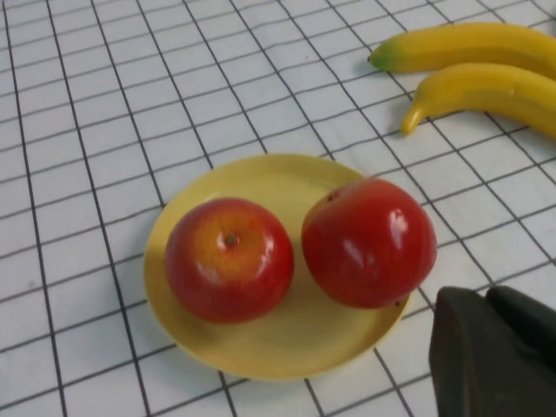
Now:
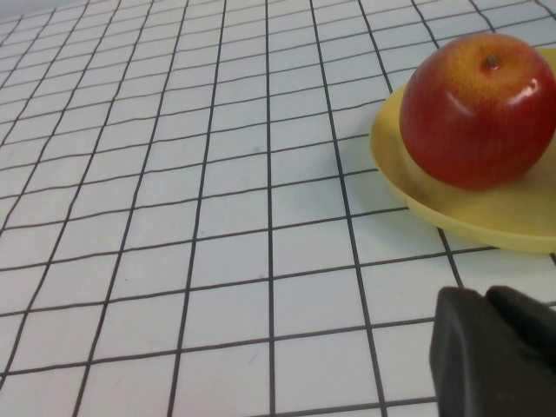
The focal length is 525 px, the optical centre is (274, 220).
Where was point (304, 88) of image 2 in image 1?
[71, 194]
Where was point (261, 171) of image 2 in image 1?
[41, 313]
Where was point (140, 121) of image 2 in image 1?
out of view
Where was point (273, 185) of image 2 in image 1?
[56, 330]
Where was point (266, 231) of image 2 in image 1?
[56, 391]
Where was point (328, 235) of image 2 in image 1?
[120, 386]
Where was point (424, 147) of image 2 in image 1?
[191, 304]
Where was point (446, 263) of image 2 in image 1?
[225, 399]
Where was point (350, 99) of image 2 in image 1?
[121, 207]
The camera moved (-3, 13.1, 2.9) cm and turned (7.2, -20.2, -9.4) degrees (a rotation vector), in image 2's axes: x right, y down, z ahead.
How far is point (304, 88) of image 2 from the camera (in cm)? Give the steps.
Same point in image 1: (71, 194)
Lens distortion: small
With the camera's turn undone = (71, 194) rotated by (-7.2, 20.2, 9.4) degrees = (266, 244)
Parallax in y = 244 − 88 = 156 px
Pixels from centre = 244 − 220 = 24 px
Depth = (focal length × move down − pixels from centre × move ahead) ÷ parallax = (525 × 13.1 − 24 × 2.9) ÷ 156 = (6877.5 − 69.6) ÷ 156 = 6807.9 ÷ 156 = 43.6 cm
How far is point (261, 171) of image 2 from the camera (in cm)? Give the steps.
Same point in image 1: (41, 313)
Lens distortion: small
With the camera's turn undone = (41, 313) rotated by (-7.2, 20.2, 9.4) degrees = (220, 349)
Parallax in y = 349 − 171 = 178 px
Pixels from centre = 349 − 220 = 129 px
Depth = (focal length × move down − pixels from centre × move ahead) ÷ parallax = (525 × 13.1 − 129 × 2.9) ÷ 178 = (6877.5 − 374.1) ÷ 178 = 6503.4 ÷ 178 = 36.5 cm
